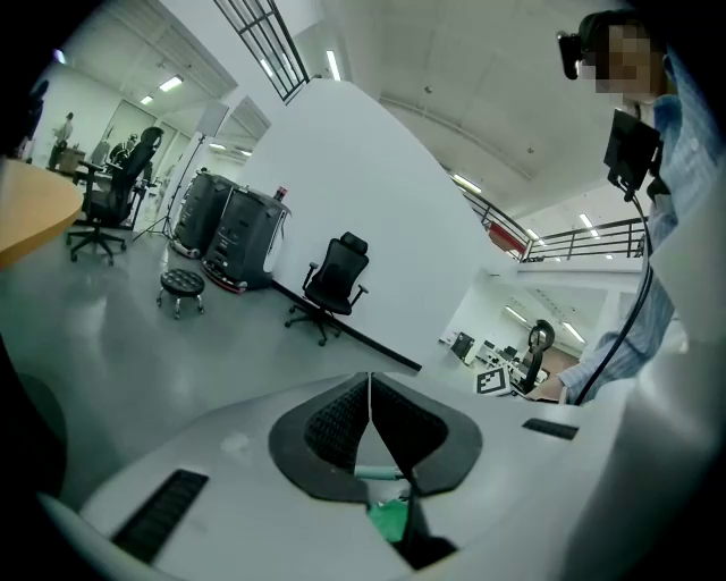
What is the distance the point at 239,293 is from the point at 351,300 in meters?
1.294

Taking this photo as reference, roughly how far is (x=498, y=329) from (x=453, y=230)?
565.7cm

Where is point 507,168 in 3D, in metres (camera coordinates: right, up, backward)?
(4.487, 3.883, -3.790)

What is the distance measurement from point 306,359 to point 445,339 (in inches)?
176.58

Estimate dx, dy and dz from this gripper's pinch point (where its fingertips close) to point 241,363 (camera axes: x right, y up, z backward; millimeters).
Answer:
(-802, -411, -792)

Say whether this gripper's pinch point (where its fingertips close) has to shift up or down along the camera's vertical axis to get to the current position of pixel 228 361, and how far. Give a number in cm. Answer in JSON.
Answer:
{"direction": "down", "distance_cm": 38.5}

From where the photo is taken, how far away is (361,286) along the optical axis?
1.841 meters

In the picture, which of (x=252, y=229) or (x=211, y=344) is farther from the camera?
(x=252, y=229)

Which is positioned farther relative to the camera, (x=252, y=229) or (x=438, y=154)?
(x=438, y=154)

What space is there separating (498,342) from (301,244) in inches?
288.77

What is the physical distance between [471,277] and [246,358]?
2.497m

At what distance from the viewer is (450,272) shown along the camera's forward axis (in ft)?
6.689

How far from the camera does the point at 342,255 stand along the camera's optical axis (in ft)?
6.514

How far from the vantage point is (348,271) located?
79.50 inches

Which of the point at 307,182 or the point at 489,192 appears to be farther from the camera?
the point at 489,192

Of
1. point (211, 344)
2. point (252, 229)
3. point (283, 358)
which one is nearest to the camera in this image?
point (211, 344)

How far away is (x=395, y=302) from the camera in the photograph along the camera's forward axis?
83.37 inches

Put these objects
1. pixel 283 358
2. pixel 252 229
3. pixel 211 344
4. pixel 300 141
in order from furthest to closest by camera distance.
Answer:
1. pixel 300 141
2. pixel 252 229
3. pixel 283 358
4. pixel 211 344

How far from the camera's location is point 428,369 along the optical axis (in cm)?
245.4

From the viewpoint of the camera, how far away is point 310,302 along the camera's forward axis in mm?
2188

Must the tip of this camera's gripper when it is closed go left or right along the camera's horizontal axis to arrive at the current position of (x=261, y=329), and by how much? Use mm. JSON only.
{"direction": "left", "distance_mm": 913}

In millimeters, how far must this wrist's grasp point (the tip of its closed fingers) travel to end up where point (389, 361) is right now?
2165

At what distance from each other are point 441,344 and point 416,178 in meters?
4.375

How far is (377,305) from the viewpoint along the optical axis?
2131 millimetres

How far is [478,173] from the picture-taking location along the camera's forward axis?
15.682 ft

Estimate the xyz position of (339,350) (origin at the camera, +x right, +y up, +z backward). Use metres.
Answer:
(-0.276, -0.629, -1.749)

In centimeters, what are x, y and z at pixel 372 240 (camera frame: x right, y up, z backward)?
(8.3, 62.3, -204.4)
